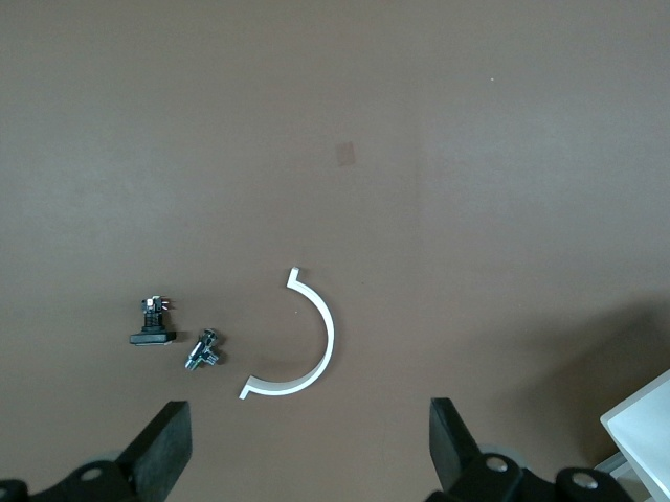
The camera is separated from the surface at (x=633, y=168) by 0.535 m.
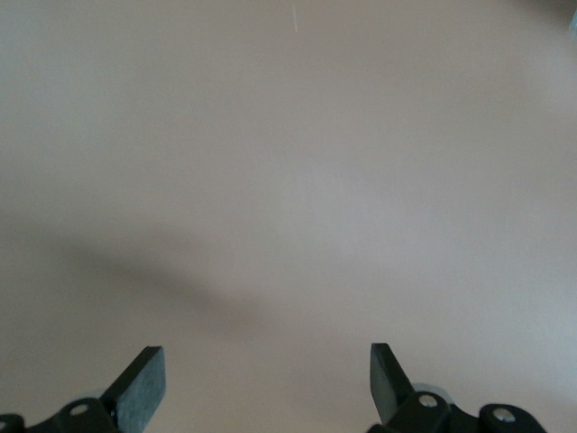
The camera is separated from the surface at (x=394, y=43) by 0.363 m.
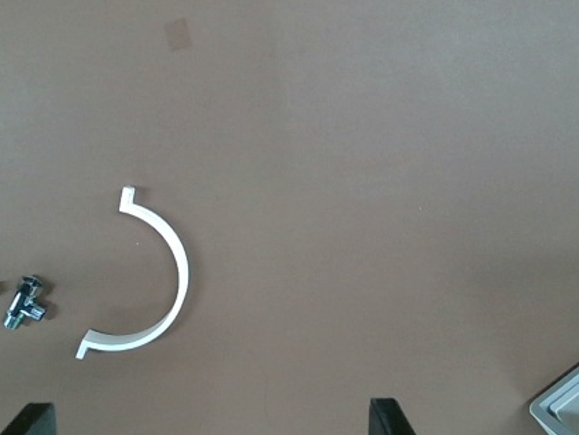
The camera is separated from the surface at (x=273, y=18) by 0.544 m.
